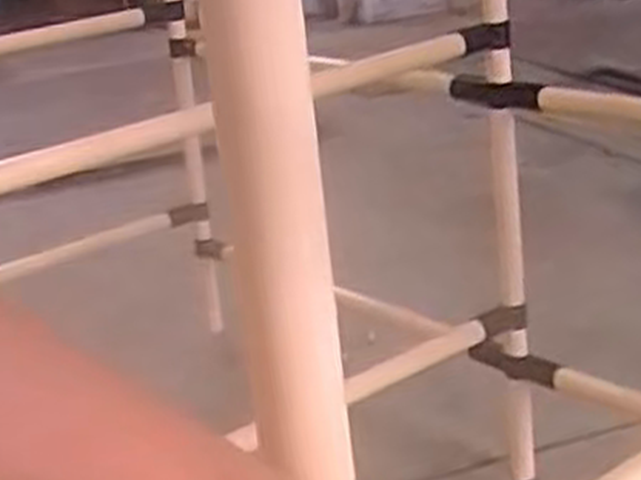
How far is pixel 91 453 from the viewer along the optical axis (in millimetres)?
288

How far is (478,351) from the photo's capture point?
147.1cm

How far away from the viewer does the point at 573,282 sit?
92.88 inches

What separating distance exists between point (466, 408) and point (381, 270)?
0.760 m

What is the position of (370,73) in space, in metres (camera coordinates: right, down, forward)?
(0.051, -0.172, 1.198)

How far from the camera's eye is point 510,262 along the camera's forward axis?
4.790ft

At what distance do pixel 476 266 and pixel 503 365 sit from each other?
0.798 metres

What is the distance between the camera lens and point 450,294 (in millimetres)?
2222

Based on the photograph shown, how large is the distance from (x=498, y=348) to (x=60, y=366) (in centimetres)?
120.1

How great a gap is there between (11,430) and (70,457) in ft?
0.053

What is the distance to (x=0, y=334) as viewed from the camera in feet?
0.958

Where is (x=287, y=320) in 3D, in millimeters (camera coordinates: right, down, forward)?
(-10, 24, 357)

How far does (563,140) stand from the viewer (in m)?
2.605

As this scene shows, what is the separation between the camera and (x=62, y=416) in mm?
292

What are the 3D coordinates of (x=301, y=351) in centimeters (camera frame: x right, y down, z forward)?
(-0.6, 3.3, 35.9)

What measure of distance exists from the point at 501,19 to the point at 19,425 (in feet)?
3.663

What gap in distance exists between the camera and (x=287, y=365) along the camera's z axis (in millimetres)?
361

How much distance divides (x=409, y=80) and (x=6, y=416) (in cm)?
119.6
